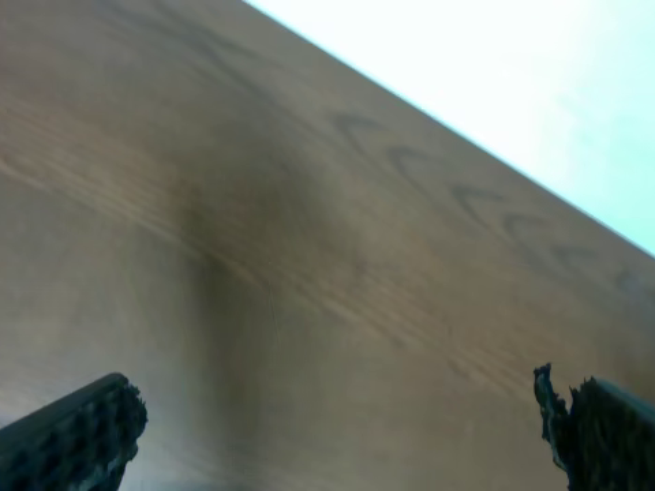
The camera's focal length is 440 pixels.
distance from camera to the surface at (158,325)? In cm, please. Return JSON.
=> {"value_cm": 42.7}
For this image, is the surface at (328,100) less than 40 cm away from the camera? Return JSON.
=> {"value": false}
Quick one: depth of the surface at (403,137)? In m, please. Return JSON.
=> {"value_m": 0.619}
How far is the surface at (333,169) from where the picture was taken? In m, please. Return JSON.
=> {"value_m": 0.558}
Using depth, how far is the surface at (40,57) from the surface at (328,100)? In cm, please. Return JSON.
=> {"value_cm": 31.8}
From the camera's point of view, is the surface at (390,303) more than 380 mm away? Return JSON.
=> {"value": true}
